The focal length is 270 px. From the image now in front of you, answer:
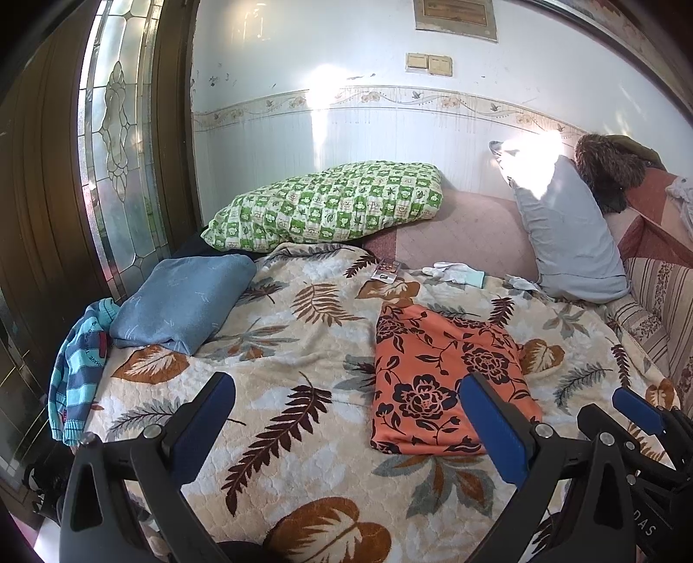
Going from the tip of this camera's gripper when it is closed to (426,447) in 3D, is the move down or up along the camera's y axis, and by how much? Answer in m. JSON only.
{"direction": "down", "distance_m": 0.147}

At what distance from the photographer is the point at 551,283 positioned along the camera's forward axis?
0.55m

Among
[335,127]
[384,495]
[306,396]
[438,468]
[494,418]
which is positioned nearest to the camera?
[494,418]

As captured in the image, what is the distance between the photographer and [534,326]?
0.51 m

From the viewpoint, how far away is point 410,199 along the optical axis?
0.64 m

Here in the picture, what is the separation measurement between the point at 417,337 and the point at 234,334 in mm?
335

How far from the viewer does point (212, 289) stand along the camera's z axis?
0.50 meters

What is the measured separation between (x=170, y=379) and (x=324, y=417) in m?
0.27

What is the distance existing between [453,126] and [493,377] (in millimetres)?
897

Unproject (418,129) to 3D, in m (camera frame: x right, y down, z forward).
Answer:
(0.272, -0.630, 0.824)

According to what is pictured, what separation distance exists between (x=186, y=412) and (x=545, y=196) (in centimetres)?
87.8

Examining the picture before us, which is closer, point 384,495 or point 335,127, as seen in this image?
point 384,495

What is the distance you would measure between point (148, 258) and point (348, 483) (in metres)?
1.13

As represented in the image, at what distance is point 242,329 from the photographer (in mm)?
494

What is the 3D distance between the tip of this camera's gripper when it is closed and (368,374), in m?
0.29

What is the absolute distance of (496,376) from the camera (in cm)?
33.1

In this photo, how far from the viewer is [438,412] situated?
298 millimetres

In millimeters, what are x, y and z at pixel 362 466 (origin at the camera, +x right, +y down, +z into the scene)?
(20, 204, 275)

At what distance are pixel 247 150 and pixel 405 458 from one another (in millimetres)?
1248

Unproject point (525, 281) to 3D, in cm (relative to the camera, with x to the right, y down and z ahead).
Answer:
(50.1, -4.5, 61.7)

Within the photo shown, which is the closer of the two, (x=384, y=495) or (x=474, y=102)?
(x=384, y=495)

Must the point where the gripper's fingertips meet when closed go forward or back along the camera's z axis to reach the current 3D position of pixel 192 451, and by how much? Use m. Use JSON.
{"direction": "back", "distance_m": 0.065}

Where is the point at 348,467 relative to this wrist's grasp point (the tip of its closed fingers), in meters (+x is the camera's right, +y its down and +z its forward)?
(0.003, 0.169, 0.143)

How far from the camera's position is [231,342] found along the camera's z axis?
1.493 feet

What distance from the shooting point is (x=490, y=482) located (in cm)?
23.6

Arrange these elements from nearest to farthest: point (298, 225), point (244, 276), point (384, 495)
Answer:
point (384, 495) < point (244, 276) < point (298, 225)
